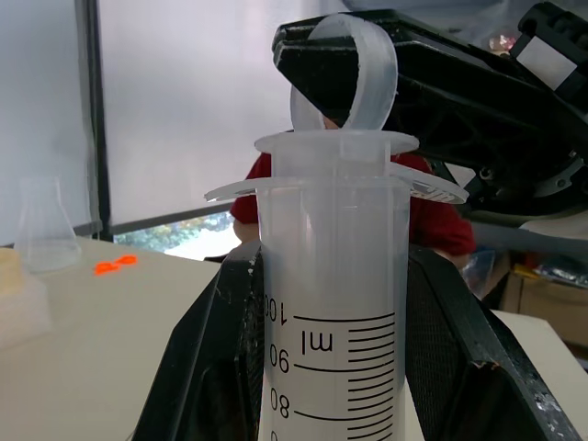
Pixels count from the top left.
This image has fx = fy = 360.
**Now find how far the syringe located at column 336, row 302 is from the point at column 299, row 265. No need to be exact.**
Roughly 1 centimeter.

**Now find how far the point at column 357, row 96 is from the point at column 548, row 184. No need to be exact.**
Roughly 7 centimeters.

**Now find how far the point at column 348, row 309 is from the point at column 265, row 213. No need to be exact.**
Roughly 3 centimeters.

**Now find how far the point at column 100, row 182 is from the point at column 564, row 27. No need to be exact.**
Roughly 92 centimeters.

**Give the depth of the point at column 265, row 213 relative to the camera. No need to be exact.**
Roughly 9 centimeters.

